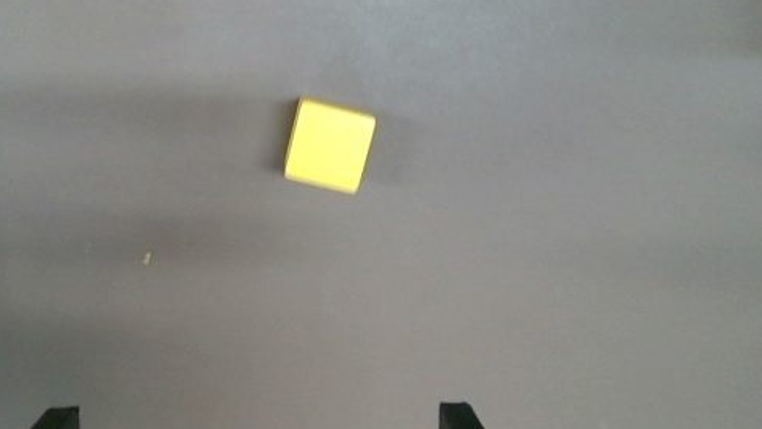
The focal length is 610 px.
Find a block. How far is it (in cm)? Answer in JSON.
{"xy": [329, 145], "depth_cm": 39.2}
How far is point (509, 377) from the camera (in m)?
0.48
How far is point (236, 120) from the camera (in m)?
0.42
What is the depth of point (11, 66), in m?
0.41
